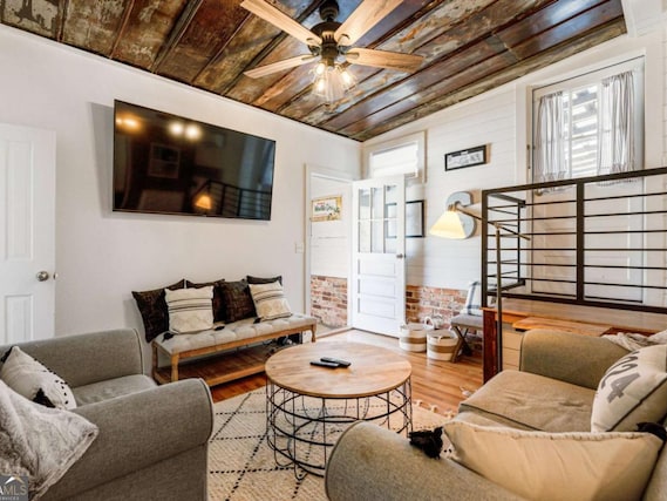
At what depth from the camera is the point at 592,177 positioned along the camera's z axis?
97.6 inches

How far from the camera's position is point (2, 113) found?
2.29m

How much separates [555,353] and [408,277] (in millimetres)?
2500

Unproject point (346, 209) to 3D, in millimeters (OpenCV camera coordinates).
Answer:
(188, -611, 5058)

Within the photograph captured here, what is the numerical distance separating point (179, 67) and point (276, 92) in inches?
34.0

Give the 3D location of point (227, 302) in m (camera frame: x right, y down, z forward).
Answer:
(-0.99, 0.48, 3.17)

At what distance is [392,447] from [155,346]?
2537 millimetres

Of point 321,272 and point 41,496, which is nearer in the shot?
point 41,496

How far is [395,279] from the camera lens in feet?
13.8

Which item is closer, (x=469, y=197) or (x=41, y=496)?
(x=41, y=496)

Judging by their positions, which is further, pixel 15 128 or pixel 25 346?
pixel 15 128

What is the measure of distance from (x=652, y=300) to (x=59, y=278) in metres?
4.64

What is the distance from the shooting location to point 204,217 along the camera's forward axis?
3.30 m

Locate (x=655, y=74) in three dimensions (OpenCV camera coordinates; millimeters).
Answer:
(2546, -1390, 2724)

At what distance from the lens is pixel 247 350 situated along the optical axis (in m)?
3.43

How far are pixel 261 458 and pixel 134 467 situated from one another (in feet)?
3.03

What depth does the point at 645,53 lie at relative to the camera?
277cm

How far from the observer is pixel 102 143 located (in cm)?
270

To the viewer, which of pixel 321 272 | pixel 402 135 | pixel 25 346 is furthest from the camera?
pixel 321 272

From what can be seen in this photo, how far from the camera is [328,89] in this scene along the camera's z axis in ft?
7.52

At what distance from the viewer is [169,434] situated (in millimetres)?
1128

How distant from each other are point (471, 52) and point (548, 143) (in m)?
1.18

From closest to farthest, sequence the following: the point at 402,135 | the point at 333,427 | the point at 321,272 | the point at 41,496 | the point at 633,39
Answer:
1. the point at 41,496
2. the point at 333,427
3. the point at 633,39
4. the point at 402,135
5. the point at 321,272
